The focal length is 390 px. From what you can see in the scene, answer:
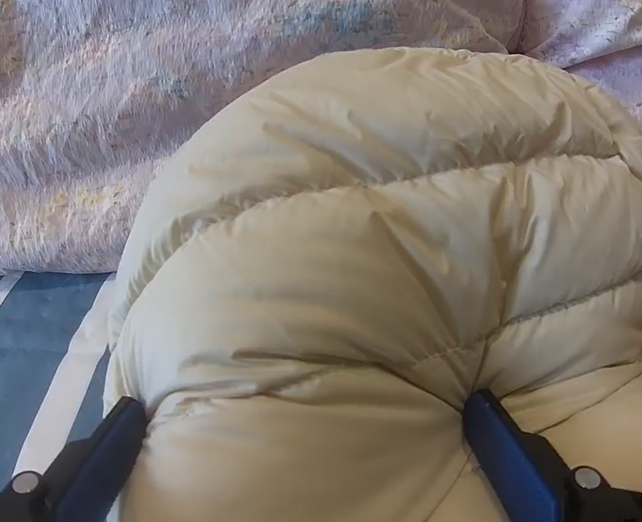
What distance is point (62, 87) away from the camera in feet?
0.652

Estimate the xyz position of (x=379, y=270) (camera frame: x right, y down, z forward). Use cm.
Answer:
(1.3, 0.2, 8.7)

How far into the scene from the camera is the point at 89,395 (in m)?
0.161

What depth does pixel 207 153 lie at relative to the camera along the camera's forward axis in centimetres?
10.0

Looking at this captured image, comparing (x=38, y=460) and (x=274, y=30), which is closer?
(x=38, y=460)

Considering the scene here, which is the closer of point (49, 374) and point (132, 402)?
point (132, 402)

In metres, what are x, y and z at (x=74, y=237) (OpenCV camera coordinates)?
(-0.160, -0.019, 0.214)

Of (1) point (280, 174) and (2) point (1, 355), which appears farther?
(2) point (1, 355)

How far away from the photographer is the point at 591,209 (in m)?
0.090

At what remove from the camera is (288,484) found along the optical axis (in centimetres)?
7.1

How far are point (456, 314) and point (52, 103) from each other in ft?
0.888

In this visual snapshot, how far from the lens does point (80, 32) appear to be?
0.188 meters

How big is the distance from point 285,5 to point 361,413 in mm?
207

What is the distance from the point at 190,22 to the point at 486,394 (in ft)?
0.780

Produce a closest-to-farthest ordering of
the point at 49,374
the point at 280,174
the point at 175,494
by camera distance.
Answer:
the point at 175,494, the point at 280,174, the point at 49,374

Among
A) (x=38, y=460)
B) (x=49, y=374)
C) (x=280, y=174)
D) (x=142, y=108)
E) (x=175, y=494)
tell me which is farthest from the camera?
(x=142, y=108)

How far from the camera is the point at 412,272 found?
0.090 meters

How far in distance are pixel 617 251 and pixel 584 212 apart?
1.8cm

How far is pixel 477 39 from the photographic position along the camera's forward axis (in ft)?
0.678

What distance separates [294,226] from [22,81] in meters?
0.271

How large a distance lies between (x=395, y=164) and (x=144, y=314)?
7.7 centimetres

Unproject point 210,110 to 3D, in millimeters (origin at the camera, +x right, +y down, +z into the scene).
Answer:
(-65, -91, 212)

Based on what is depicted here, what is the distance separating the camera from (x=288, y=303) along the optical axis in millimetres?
83
